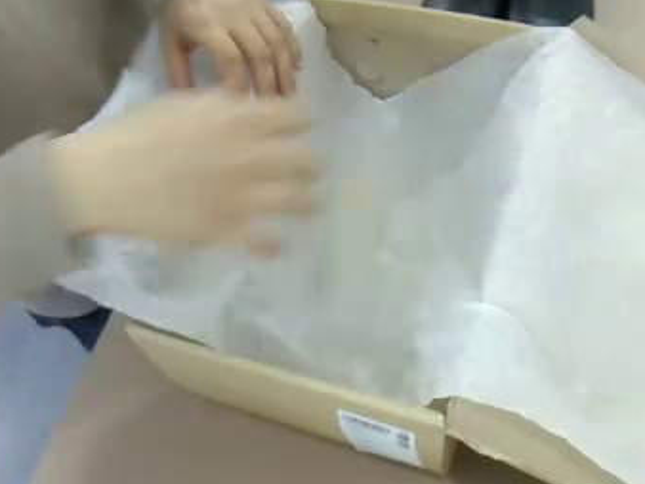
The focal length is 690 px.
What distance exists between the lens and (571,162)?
0.417 meters

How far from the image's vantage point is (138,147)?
13.96 inches

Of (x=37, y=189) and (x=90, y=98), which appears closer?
(x=37, y=189)

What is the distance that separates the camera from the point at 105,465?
497mm

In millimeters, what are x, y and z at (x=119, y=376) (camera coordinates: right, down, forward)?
(-166, 107, 536)

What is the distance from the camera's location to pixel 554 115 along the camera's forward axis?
1.386ft

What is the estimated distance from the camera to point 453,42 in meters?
0.544

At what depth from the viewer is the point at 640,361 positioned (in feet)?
1.217

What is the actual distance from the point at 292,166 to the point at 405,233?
6.97 inches

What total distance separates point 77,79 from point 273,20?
0.624 feet

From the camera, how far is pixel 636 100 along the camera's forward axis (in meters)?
0.433

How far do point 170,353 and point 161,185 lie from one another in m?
0.128

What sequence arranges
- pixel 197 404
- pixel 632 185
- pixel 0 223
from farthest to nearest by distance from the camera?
1. pixel 197 404
2. pixel 632 185
3. pixel 0 223

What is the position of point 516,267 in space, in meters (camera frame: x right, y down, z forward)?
(0.113, 0.013, 0.391)

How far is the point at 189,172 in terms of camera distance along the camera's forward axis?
0.362 metres

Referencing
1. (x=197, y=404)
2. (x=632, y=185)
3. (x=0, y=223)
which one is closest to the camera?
(x=0, y=223)

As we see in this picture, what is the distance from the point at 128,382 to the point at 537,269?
0.330 metres

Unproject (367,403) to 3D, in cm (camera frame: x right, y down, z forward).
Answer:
(2.5, 9.0, 37.7)

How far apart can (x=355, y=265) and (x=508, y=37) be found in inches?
8.59

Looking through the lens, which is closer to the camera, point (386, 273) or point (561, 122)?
point (561, 122)

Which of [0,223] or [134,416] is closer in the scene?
[0,223]

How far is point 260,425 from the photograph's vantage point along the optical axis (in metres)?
0.498

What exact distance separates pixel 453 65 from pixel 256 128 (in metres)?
0.224
